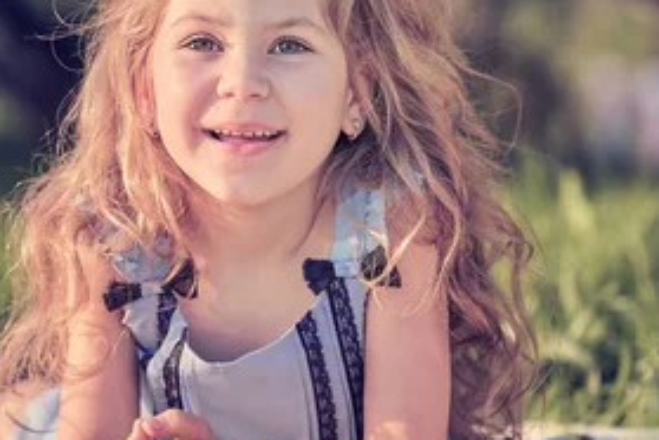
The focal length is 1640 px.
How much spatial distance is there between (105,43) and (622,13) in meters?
21.2

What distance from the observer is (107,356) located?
3042mm

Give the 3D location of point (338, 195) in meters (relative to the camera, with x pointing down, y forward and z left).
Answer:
(-0.05, 3.10, -0.02)

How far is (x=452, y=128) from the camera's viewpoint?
318cm

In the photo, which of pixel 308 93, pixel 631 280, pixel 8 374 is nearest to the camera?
pixel 308 93

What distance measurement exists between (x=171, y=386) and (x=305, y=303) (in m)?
0.29

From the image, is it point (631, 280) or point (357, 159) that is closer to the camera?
point (357, 159)

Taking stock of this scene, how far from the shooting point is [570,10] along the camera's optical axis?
62.4 ft

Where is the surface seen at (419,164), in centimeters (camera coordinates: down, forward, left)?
(-10, 305, -17)

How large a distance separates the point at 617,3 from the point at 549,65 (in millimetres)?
5962

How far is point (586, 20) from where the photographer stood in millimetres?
24581

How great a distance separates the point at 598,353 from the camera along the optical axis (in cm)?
405

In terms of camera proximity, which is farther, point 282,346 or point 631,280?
point 631,280

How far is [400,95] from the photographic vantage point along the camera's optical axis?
3.10m

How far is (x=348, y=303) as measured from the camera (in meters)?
3.00

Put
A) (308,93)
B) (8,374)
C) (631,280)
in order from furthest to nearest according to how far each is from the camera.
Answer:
(631,280) > (8,374) > (308,93)

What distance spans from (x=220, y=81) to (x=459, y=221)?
1.67 ft

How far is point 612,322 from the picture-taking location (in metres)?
4.14

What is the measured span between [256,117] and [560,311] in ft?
5.38

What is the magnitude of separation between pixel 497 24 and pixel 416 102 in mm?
13532

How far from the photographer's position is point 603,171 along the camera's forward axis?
9379mm

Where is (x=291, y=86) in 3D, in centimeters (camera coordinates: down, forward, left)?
(-23, 284, 7)

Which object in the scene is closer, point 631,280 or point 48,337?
point 48,337
